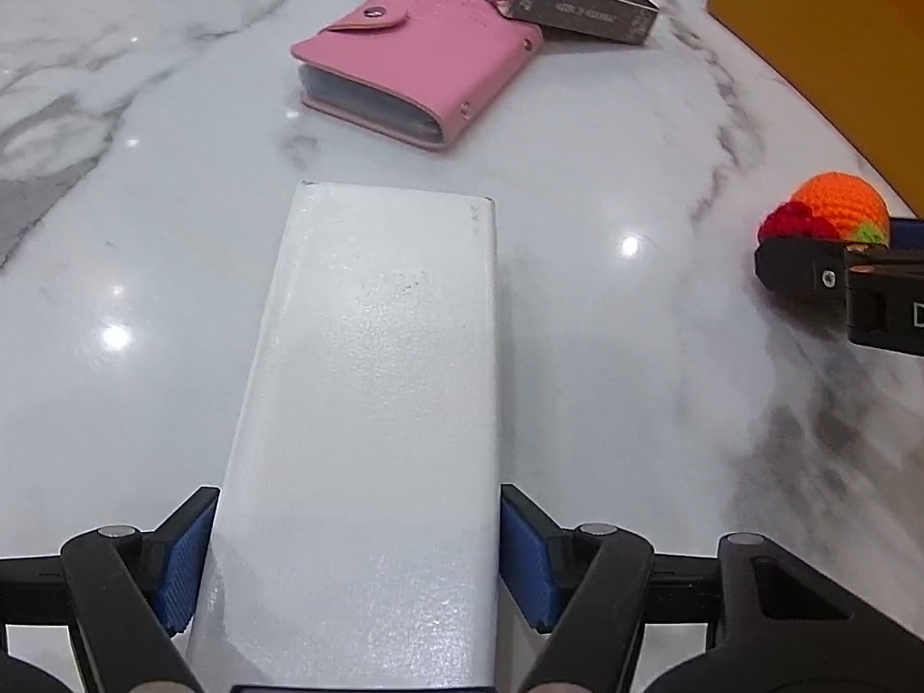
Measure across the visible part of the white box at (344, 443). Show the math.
Real size: about 5.3 cm
Endpoints: (232, 442), (498, 446)
Size in the image = sqrt((498 - 232)^2 + (446 - 442)^2) = 266 px
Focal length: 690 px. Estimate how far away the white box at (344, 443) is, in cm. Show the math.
Depth = focal length * real size / size in the image = 690 * 5.3 / 266 = 13.7 cm
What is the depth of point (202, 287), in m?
0.203
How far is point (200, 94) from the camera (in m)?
0.263
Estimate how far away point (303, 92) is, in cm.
26.3
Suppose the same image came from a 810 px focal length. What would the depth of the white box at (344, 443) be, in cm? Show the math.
Depth = focal length * real size / size in the image = 810 * 5.3 / 266 = 16.1 cm
